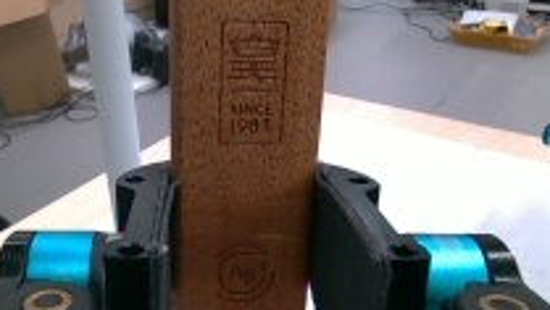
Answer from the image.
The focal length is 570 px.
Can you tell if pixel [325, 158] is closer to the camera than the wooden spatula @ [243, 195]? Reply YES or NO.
NO

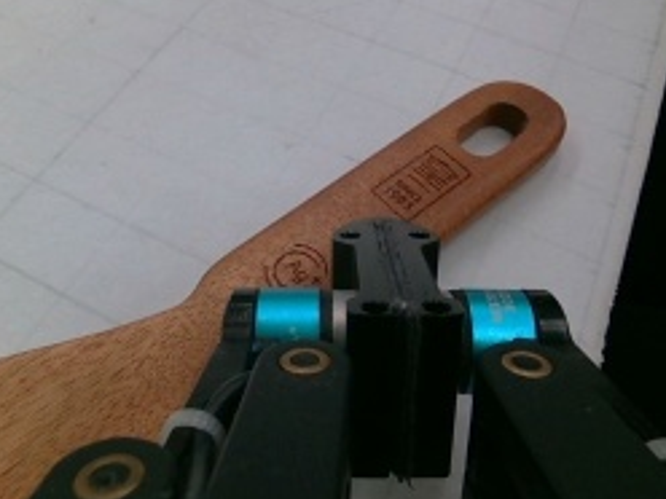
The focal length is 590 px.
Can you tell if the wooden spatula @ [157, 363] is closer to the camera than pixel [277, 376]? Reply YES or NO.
NO

